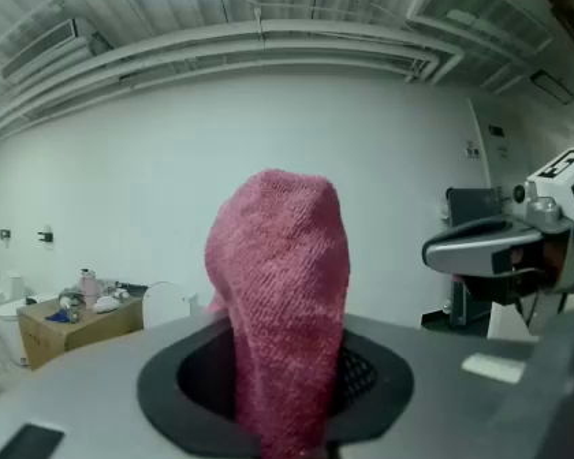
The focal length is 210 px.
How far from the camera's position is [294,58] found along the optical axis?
1.317m

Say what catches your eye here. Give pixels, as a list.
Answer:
- cloth (283, 305)

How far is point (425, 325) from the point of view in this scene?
1511 millimetres

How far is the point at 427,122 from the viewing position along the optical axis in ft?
5.006

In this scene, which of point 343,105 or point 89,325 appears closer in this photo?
point 89,325

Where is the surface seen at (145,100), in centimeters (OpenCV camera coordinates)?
(-130.4, -118.8, 143.1)

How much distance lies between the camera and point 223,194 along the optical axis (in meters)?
1.474

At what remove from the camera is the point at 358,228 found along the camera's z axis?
1511 millimetres

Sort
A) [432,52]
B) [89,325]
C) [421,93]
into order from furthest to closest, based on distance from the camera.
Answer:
1. [421,93]
2. [432,52]
3. [89,325]

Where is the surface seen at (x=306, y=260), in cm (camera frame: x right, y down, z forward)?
(0.7, 1.0, 7.0)

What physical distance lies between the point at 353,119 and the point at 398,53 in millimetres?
662

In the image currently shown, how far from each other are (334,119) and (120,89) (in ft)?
6.622

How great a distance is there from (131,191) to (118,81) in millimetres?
1196

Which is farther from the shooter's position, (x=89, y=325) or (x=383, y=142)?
(x=383, y=142)

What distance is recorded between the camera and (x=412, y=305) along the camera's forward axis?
1.534 meters

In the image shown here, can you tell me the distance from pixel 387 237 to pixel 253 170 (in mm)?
1125

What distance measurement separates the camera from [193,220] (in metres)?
1.468

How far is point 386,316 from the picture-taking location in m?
1.525
